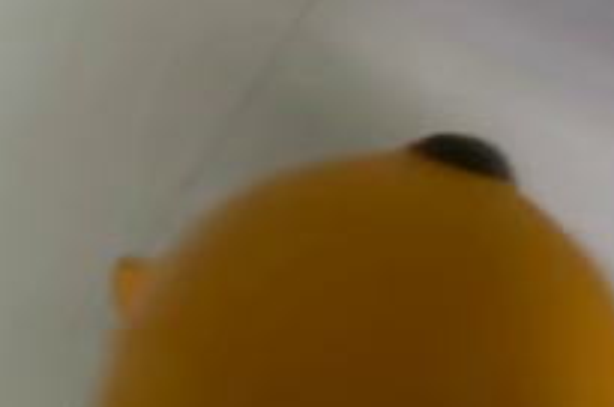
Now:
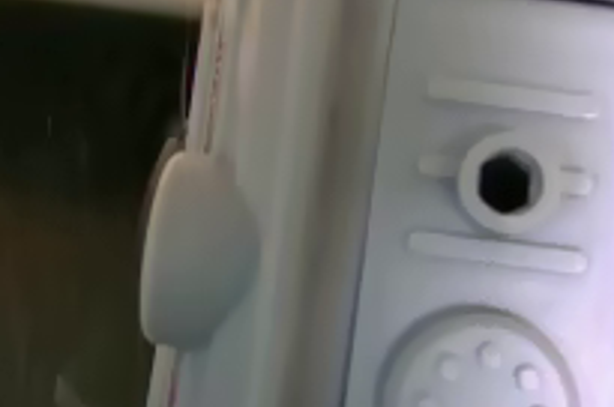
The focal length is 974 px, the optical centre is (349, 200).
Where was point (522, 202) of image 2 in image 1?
moved
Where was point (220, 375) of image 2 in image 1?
moved
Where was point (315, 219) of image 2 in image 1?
moved
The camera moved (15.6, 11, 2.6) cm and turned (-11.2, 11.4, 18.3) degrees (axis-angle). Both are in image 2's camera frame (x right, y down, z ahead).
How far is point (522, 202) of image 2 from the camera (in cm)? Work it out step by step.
In image 1: it moved, so can't triangulate
Estimated depth ≈ 7.2 cm
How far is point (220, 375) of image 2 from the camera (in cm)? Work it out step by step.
In image 1: it moved, so can't triangulate
Estimated depth ≈ 7.4 cm
